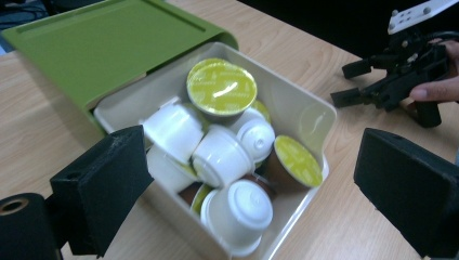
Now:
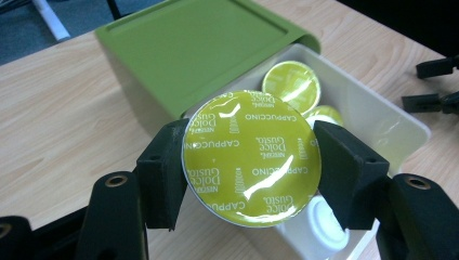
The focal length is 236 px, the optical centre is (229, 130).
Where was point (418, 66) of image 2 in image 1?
[343, 68]
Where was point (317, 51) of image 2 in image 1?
[236, 47]
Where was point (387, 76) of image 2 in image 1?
[318, 78]
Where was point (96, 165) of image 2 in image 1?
[18, 182]
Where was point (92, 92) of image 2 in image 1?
[20, 108]
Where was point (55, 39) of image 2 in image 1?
out of view
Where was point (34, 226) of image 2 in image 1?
out of view
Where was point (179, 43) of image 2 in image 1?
[96, 43]
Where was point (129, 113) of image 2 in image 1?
[61, 126]
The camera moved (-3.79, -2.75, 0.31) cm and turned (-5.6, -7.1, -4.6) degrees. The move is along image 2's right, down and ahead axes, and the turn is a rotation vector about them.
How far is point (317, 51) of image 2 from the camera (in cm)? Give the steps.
In image 1: (236, 47)
Lens distortion: small
With the camera's turn undone = (236, 47) rotated by (5.6, 7.1, 4.6) degrees = (274, 21)
Parallax in x = 274 - 317 = -43 px
Pixels from centre = 274 - 229 = 45 px
Depth = (focal length × move right - pixels from centre × move ahead) / parallax = (236 × (-3.79) - 45 × 0.31) / (-43) = (-894.44 - 13.95) / (-43) = -908.39 / (-43) = 21.1 cm
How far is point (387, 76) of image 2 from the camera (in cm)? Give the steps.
In image 1: (318, 78)
Lens distortion: small
With the camera's turn undone = (318, 78) rotated by (5.6, 7.1, 4.6) degrees = (361, 59)
Parallax in x = 361 - 387 = -26 px
Pixels from centre = 361 - 229 = 132 px
Depth = (focal length × move right - pixels from centre × move ahead) / parallax = (236 × (-3.79) - 132 × 0.31) / (-26) = (-894.44 - 40.92) / (-26) = -935.36 / (-26) = 36.0 cm
